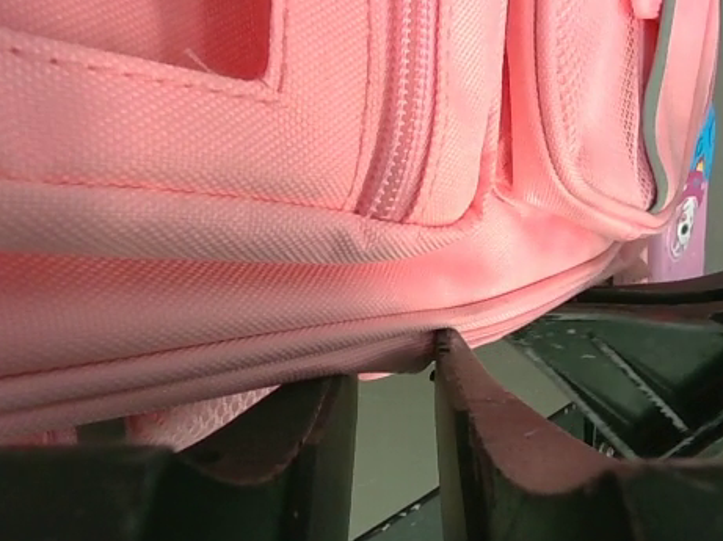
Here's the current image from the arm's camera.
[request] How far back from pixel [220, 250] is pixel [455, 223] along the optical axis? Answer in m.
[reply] 0.039 meters.
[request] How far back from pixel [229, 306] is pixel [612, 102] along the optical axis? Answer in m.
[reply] 0.077 meters.
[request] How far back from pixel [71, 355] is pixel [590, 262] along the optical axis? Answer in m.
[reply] 0.113 meters.
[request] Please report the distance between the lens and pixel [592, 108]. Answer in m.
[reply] 0.171 meters.
